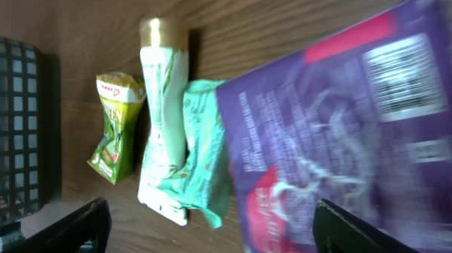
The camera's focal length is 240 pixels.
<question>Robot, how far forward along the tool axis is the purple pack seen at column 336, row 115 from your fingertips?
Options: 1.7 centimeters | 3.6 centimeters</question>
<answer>3.6 centimeters</answer>
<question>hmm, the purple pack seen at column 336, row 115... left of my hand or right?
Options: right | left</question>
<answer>right</answer>
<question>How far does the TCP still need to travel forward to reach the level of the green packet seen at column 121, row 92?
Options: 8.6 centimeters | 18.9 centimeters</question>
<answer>18.9 centimeters</answer>
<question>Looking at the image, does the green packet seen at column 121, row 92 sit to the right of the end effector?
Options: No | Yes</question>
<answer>No</answer>
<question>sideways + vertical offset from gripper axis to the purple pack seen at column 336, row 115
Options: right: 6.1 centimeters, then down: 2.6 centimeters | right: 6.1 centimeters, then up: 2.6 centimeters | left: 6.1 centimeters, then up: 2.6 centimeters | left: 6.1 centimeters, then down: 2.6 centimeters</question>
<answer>right: 6.1 centimeters, then up: 2.6 centimeters</answer>
